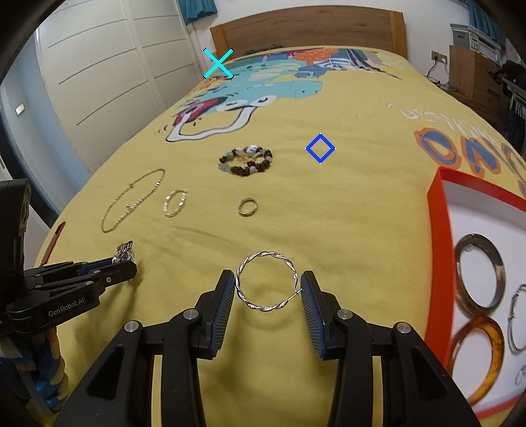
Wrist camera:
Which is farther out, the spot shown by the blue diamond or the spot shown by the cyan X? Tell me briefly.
The spot shown by the cyan X, I'd say.
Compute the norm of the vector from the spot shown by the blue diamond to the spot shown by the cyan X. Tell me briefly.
Around 188.5 centimeters.
